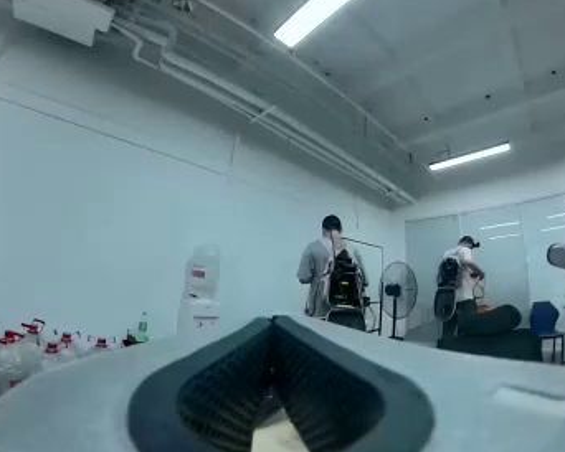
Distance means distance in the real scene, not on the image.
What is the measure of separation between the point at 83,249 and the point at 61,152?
2.722 feet

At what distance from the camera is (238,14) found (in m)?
2.045

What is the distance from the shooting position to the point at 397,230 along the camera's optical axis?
5.046 metres

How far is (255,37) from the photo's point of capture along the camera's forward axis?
90.21 inches

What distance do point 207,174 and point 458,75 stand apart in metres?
3.624

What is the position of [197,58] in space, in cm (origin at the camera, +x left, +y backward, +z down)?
(83.6, -204.9, -164.3)

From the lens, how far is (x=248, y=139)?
2.892m

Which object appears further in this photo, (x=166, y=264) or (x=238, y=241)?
(x=238, y=241)

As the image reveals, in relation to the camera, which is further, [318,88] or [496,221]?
[496,221]

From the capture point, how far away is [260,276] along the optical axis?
2809mm

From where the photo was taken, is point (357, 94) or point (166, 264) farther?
point (357, 94)

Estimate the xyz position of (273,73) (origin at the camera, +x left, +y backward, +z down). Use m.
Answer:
(0.091, -2.459, -1.695)

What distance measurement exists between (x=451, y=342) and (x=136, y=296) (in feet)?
7.256

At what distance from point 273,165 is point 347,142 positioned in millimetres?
1571

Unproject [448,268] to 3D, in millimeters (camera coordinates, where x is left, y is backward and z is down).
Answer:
(-2259, -3086, 615)

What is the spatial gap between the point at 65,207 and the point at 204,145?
4.780 ft

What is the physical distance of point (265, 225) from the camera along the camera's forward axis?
293.2cm

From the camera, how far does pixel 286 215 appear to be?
10.429 feet

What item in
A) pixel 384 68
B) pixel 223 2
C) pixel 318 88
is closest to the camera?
pixel 223 2

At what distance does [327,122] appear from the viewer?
3.643 metres

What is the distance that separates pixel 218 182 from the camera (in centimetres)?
257.3

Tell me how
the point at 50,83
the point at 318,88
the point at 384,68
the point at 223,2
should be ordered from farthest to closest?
the point at 318,88 → the point at 384,68 → the point at 223,2 → the point at 50,83

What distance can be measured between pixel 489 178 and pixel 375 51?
326.6 cm
